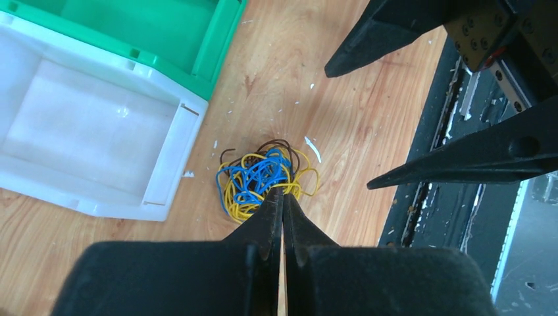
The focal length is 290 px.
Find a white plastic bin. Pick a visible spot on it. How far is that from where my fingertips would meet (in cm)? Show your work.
Where the fingertips would meet: pixel (282, 196), depth ≈ 14.9 cm
White plastic bin: pixel (101, 120), depth ≈ 28.4 cm
Ahead = object depth - fingertip depth = 28.4 - 14.9 = 13.5 cm
Right of the fingertips ≈ -18.3 cm
Down from the fingertips ≈ -6.0 cm
Total distance = √(ahead² + right² + down²) = √(13.5² + (-18.3)² + (-6.0)²) = 23.5 cm
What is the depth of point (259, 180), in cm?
26.2
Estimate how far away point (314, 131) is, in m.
0.321
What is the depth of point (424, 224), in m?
0.339
